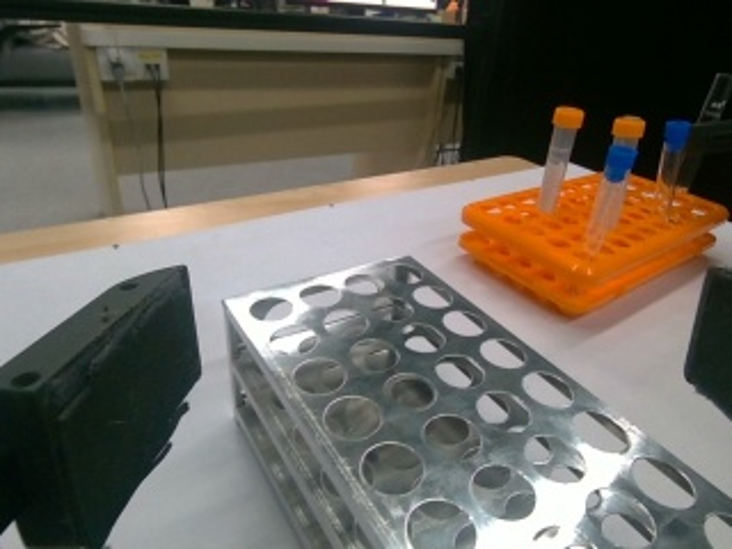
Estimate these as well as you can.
more remote of the spot at pixel [497, 499] and the spot at pixel [438, 88]: The spot at pixel [438, 88]
point-to-point distance the spot at pixel [527, 277]–the spot at pixel [497, 499]: 24.7 cm
d_depth(the spot at pixel [511, 344], the spot at pixel [545, 417]): 3.5 cm
additional distance the spot at pixel [502, 152] beyond the spot at pixel [527, 277]: 123.4 cm
the spot at pixel [531, 124] camera range: 148.2 cm
